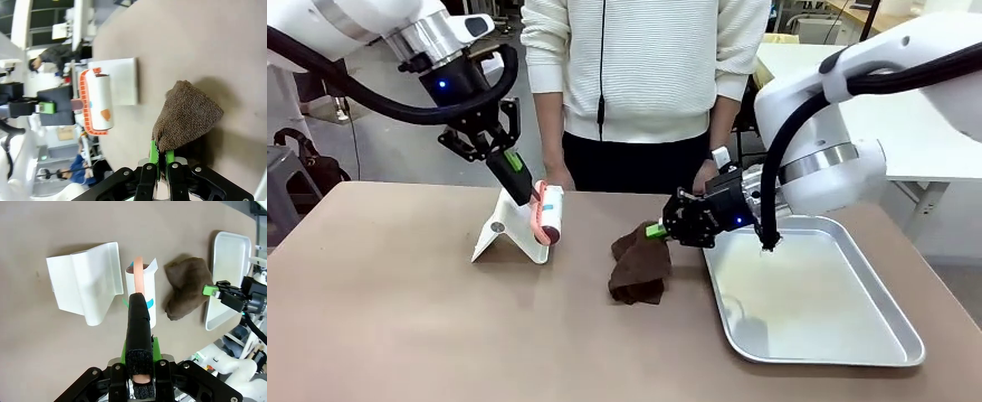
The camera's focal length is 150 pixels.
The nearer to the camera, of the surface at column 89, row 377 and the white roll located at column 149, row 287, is the surface at column 89, row 377.
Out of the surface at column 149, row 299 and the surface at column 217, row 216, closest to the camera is the surface at column 149, row 299.
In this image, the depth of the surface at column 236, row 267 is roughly 52.9 centimetres.
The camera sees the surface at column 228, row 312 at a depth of 62.0 centimetres.
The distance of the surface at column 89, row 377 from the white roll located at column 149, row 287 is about 15.8 centimetres.
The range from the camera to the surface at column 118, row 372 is 9.8 centimetres.
